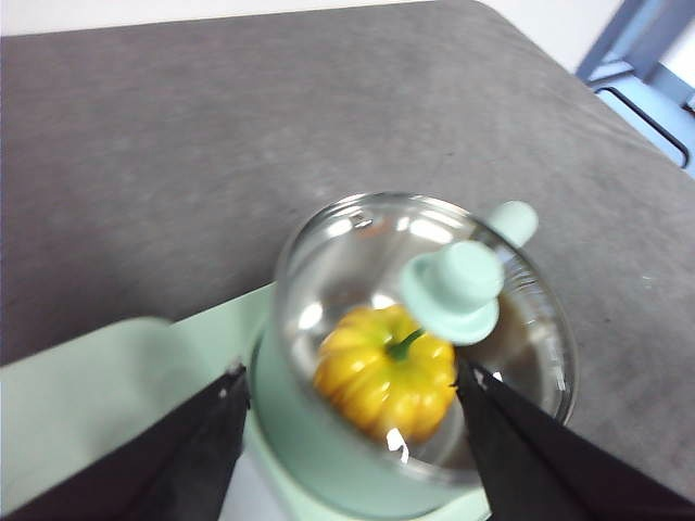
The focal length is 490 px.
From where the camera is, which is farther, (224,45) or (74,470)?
(224,45)

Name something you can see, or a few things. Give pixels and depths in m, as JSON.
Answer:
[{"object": "pumpkin", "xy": [382, 376], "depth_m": 0.260}, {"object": "steamer", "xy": [517, 315], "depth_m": 0.286}, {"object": "lid", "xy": [337, 250], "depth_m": 0.264}]

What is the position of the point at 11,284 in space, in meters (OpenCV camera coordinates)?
(-0.231, 0.016, 0.333)

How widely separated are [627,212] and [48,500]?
2.228 feet

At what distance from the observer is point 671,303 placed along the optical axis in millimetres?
544

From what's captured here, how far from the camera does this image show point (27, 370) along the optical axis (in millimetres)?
226

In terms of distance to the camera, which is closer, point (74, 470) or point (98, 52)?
point (74, 470)

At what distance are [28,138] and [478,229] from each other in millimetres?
369

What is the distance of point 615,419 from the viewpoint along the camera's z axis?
427mm

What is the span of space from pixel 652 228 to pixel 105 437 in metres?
0.634

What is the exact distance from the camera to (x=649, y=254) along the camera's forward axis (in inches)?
23.03

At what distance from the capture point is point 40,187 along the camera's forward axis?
0.384m

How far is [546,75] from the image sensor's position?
0.779 meters

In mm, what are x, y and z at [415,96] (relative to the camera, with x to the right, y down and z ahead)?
(76, -210, 627)

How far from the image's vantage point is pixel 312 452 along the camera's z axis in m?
0.218

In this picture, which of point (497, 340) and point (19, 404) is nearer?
point (19, 404)

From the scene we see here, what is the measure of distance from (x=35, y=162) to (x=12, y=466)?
27.8cm

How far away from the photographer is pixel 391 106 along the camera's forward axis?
597 millimetres
